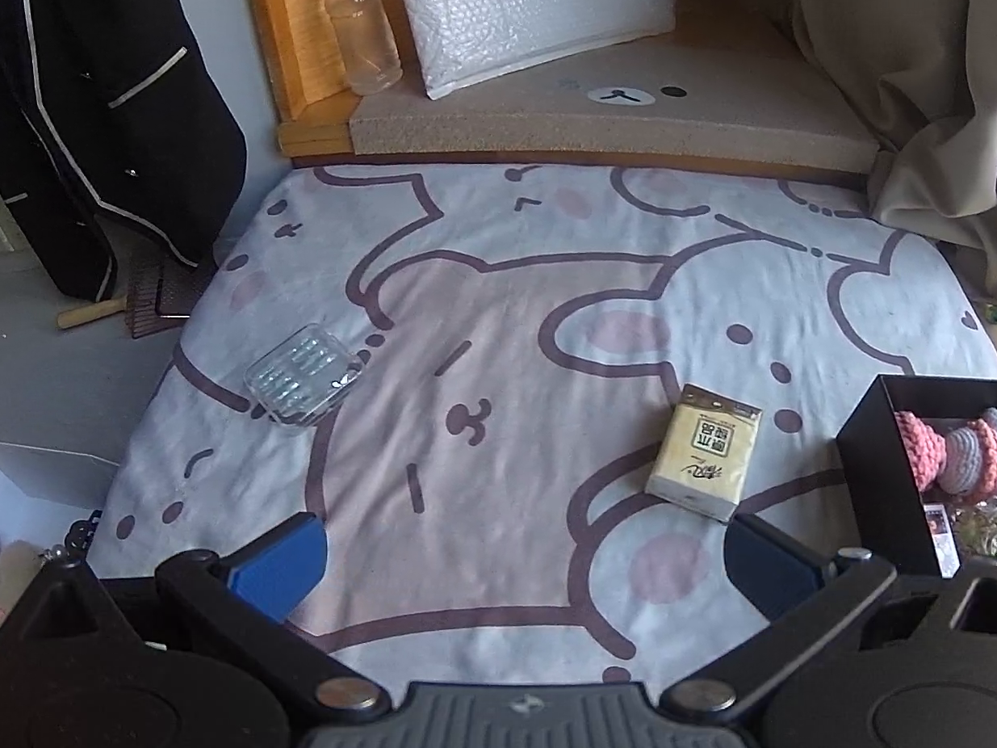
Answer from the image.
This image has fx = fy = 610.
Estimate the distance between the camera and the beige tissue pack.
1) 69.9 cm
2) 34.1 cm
2)
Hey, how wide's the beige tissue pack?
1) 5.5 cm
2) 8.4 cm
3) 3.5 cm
1)
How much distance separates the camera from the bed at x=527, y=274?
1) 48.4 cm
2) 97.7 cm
1)
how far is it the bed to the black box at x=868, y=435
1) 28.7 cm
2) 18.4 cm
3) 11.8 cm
1)
